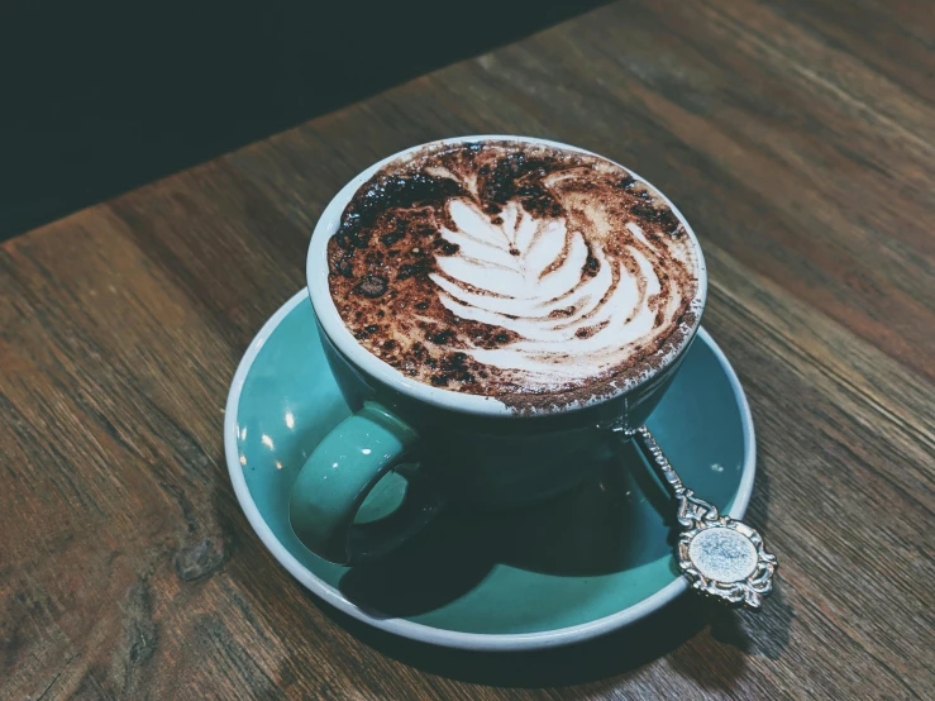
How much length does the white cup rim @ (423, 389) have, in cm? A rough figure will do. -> 10 centimetres
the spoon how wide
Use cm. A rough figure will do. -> 2 centimetres
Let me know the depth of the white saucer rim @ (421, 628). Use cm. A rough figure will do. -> 31 centimetres
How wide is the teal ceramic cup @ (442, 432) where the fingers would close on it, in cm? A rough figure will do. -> 9 centimetres
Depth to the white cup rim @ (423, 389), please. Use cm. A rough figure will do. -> 30 centimetres
